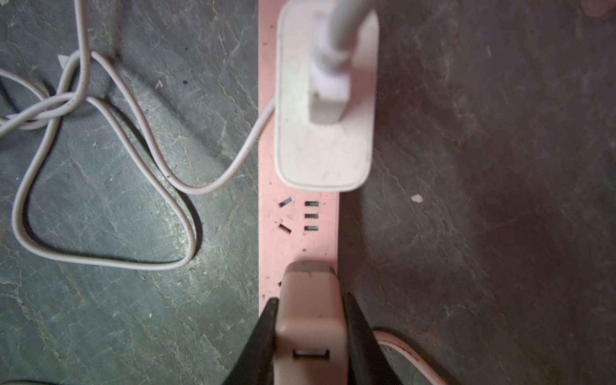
By my estimate, the spot at (430, 280) is 15 cm from the camera.
Relative to the camera, the spot at (446, 205) sits at a depth of 15 cm.
By my estimate, the spot at (504, 155) is 14 cm from the camera.
The spot at (173, 248) has a depth from the camera of 15 cm.
